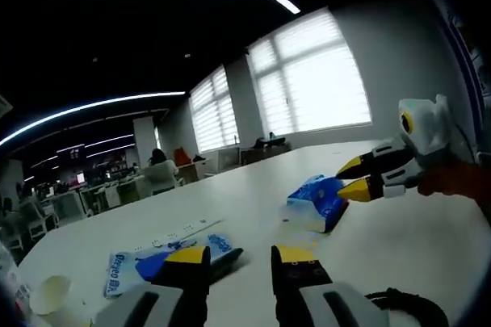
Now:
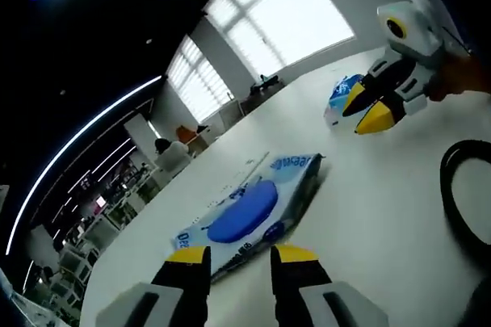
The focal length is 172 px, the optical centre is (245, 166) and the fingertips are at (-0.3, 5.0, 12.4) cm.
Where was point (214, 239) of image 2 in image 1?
[140, 273]
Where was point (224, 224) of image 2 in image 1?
[152, 265]
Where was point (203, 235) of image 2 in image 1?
[133, 265]
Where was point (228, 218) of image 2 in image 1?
[157, 260]
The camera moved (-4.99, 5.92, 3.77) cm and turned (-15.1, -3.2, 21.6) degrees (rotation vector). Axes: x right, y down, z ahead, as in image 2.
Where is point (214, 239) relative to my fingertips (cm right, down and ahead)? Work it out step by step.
Same point in image 1: (140, 273)
Lens distortion: too large to triangulate
Depth ≈ 19.2 cm
Right of the camera ≈ -3.8 cm
Down from the camera ≈ 8.8 cm
From the fingertips = (right, down, depth) - fingertips = (-3.8, 8.8, 19.2) - (-0.3, 5.0, 12.4) = (-3.5, 3.8, 6.8) cm
If I closed now, would that point be between the fingertips? no
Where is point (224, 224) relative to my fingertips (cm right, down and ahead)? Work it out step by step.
Same point in image 1: (152, 265)
Lens distortion: too large to triangulate
Depth ≈ 20.2 cm
Right of the camera ≈ -2.5 cm
Down from the camera ≈ 7.1 cm
From the fingertips = (right, down, depth) - fingertips = (-2.5, 7.1, 20.2) - (-0.3, 5.0, 12.4) = (-2.2, 2.1, 7.8) cm
If I closed now, would that point be between the fingertips? no
